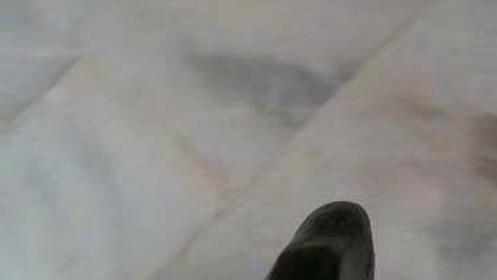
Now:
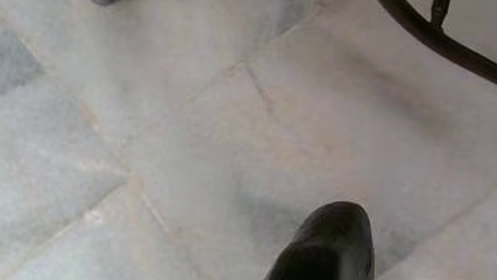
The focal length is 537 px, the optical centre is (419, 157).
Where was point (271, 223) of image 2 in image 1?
[223, 71]
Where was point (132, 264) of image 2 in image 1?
[101, 129]
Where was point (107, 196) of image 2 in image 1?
[67, 75]
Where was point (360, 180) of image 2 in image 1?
[298, 21]
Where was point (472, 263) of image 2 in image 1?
[413, 74]
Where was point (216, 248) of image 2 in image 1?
[176, 101]
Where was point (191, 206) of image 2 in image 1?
[146, 69]
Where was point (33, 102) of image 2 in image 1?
out of view
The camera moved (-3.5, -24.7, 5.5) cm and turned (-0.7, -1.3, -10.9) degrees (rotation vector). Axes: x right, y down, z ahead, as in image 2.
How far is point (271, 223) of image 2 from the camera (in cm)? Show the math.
In image 1: (223, 71)
Lens distortion: small
Corrected for the turn = (223, 71) rotated by (0.7, 1.3, 10.9) degrees = (256, 31)
Parallax in y = 31 - 223 = -192 px
Pixels from centre = 31 - 157 = -126 px
Depth = (focal length × move down - pixels from centre × move ahead) / parallax = (537 × (-24.7) - (-126) × 5.5) / (-192) = (-13263.9 - (-693)) / (-192) = -12570.9 / (-192) = 65.5 cm
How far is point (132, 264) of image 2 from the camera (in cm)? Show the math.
In image 1: (101, 129)
Lens distortion: small
Corrected for the turn = (101, 129) rotated by (0.7, 1.3, 10.9) degrees = (128, 65)
Parallax in y = 65 - 264 = -199 px
Pixels from centre = 65 - 157 = -92 px
Depth = (focal length × move down - pixels from centre × move ahead) / parallax = (537 × (-24.7) - (-92) × 5.5) / (-199) = (-13263.9 - (-506)) / (-199) = -12757.9 / (-199) = 64.1 cm
